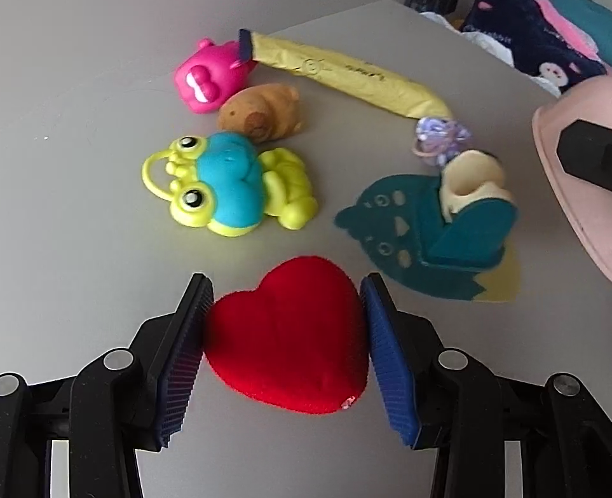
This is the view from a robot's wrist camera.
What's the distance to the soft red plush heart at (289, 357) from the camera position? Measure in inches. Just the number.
3.9
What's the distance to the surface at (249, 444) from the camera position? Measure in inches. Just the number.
5.3
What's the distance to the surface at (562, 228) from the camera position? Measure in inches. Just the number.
8.8
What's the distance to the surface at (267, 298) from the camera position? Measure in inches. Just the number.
4.2
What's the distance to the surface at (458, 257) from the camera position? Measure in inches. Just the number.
7.5
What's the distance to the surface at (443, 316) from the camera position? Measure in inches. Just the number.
7.0
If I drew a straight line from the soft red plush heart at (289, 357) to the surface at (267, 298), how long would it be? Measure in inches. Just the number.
0.7
